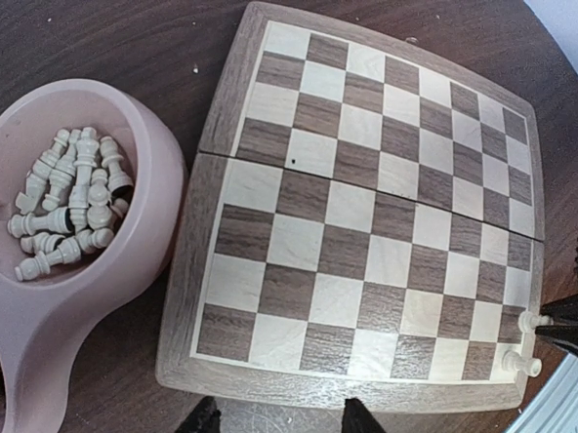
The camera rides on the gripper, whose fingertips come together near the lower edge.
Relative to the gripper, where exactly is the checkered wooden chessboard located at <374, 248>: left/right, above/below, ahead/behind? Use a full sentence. From the current fingertip position, the checkered wooden chessboard located at <374, 248> is reached by moving 57 mm right, 1 mm up and 119 mm forward.
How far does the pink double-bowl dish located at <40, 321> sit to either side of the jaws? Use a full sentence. Lining my fingers up with the pink double-bowl dish takes a sideways move of 132 mm left.
